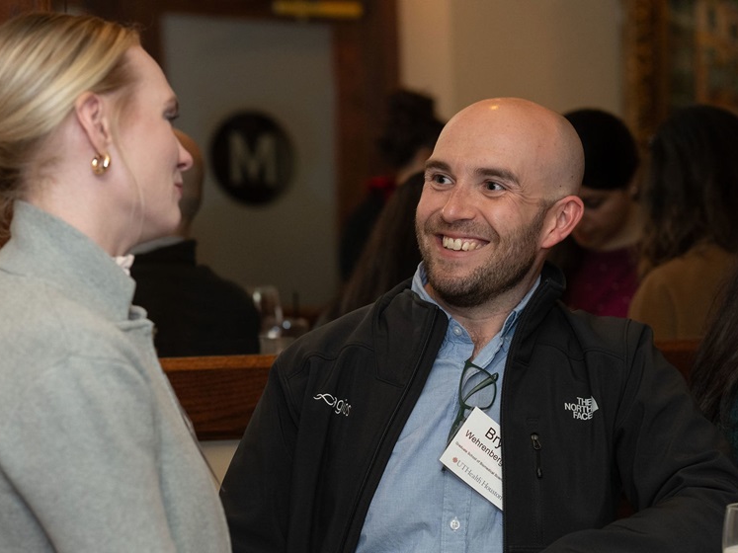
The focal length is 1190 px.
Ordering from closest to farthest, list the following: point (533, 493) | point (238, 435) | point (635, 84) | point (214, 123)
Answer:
point (533, 493) < point (238, 435) < point (635, 84) < point (214, 123)

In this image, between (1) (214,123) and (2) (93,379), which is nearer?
(2) (93,379)

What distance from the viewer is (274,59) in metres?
7.26

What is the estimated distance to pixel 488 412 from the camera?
2.10 m

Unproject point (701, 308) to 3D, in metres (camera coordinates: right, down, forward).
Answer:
(0.96, 0.09, 3.40)

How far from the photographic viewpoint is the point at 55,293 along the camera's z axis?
4.38 feet

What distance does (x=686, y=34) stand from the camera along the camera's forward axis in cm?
541

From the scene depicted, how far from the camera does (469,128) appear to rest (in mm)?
2264

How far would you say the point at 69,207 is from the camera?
140cm

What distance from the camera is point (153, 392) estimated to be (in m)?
1.35

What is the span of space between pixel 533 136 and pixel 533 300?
1.11 feet

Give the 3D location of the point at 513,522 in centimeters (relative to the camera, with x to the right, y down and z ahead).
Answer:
(24, 41, 197)

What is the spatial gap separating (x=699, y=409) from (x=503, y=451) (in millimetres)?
450

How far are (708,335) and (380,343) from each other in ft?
2.28

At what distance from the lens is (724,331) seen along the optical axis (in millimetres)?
2343

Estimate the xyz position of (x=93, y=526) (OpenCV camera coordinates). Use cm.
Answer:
(-29, 26, 125)

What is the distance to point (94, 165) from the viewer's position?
4.57 feet

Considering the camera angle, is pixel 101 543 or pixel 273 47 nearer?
pixel 101 543

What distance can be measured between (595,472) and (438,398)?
305 millimetres

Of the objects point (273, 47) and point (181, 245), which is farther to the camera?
point (273, 47)

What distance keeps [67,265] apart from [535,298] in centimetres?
100

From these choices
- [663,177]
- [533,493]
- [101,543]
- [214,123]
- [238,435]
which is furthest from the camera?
[214,123]

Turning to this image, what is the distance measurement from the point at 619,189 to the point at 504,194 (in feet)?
5.45
